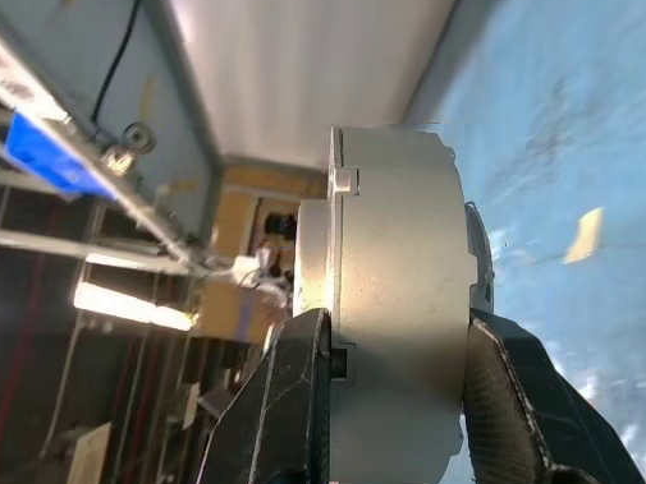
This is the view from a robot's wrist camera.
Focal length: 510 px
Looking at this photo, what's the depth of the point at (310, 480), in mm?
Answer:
61 millimeters
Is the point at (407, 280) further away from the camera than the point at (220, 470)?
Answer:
Yep
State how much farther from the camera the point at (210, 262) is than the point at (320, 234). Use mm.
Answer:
1015 millimeters
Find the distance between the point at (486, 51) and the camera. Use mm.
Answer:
559 millimeters
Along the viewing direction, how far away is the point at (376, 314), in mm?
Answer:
91 millimeters
